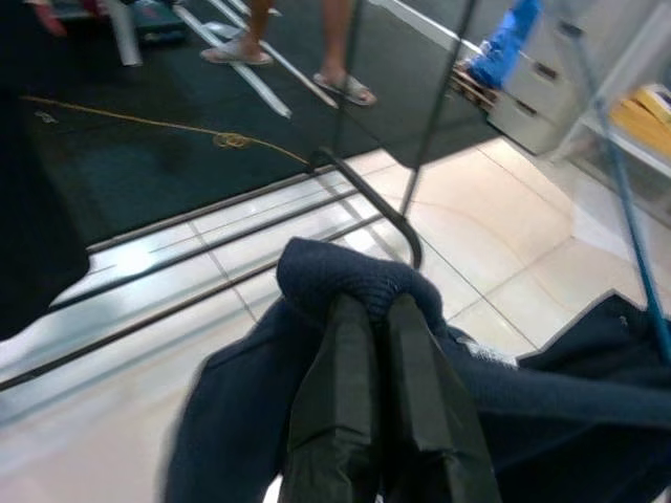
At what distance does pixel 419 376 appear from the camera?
69 mm

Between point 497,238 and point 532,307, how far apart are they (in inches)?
9.59

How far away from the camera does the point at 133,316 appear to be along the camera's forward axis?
0.888m

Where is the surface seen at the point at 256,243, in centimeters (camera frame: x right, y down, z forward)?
(-21.3, -1.3, 107.2)

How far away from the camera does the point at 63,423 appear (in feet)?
2.434

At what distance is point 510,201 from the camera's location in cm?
140.4

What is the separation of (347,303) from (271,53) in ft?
6.003

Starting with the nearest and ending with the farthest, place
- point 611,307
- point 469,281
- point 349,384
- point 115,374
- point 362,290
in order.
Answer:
point 349,384, point 362,290, point 611,307, point 115,374, point 469,281

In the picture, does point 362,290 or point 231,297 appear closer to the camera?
point 362,290

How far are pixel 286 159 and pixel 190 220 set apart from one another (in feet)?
1.187

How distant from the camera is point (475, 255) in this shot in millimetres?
1202

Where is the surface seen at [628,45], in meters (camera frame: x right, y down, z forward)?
(0.976, -0.690, 1.439)

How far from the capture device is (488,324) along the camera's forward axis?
105.2 centimetres

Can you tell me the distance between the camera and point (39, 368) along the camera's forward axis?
70.9 centimetres

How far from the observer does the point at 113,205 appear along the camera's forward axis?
1062mm

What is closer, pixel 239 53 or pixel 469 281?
pixel 469 281

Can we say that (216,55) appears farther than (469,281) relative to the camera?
Yes

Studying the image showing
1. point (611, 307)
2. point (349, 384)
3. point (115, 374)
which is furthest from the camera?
point (115, 374)

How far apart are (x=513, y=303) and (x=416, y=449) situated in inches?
45.17

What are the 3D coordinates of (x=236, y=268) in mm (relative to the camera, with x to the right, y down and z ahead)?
(-248, 47, 1012)

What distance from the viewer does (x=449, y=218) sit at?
1.282m

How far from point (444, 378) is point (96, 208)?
1169 millimetres
